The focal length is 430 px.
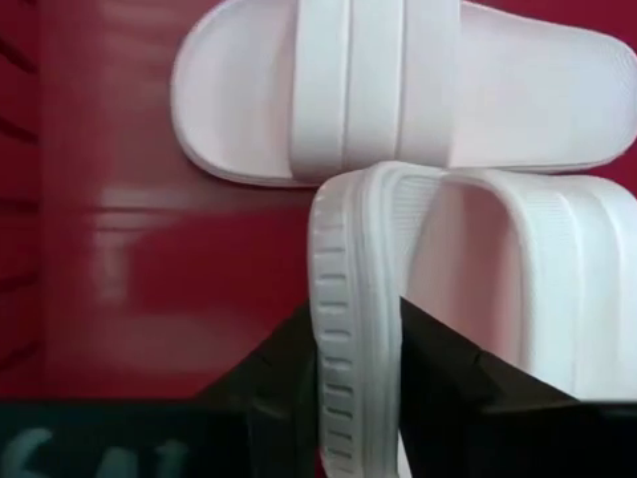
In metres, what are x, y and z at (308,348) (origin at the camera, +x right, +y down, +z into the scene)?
(-0.002, 0.019, 0.076)

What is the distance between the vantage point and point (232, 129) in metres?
0.201

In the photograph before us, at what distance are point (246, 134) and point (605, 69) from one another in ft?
0.674

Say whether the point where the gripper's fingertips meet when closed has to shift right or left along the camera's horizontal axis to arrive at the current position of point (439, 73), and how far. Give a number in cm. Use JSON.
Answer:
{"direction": "right", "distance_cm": 4.4}

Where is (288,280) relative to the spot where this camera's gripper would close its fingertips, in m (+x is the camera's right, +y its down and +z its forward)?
(-0.026, 0.002, 0.120)

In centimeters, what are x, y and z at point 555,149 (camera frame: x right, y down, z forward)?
(13.3, -5.0, 24.0)

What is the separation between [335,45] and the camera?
186 mm

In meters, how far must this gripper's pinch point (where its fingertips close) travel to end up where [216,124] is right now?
0.131

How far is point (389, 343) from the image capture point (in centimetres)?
8.1

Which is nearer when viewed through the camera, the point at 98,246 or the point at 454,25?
the point at 454,25

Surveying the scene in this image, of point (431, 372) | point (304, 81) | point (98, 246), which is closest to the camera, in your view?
point (431, 372)

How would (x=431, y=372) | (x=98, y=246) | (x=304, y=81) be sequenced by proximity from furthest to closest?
(x=98, y=246)
(x=304, y=81)
(x=431, y=372)

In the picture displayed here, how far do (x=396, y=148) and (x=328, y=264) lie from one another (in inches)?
4.86

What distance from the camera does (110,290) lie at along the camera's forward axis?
0.216 metres

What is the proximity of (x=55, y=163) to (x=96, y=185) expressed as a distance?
0.83 inches

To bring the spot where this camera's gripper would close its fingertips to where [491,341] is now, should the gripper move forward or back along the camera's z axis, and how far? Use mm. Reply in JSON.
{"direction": "forward", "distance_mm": 39}

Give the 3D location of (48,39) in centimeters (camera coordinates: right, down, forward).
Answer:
(-13.2, -9.7, 20.8)

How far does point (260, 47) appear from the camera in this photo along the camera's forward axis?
0.193m

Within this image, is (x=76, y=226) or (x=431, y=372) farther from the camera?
(x=76, y=226)

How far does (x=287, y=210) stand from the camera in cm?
22.8

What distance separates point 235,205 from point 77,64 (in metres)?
0.103

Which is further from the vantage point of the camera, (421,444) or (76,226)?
(76,226)

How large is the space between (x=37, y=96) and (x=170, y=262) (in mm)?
101

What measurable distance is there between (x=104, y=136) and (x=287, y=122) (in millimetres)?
95

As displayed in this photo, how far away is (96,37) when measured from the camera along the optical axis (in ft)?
0.696

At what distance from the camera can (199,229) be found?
0.726 feet

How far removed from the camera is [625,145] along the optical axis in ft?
0.795
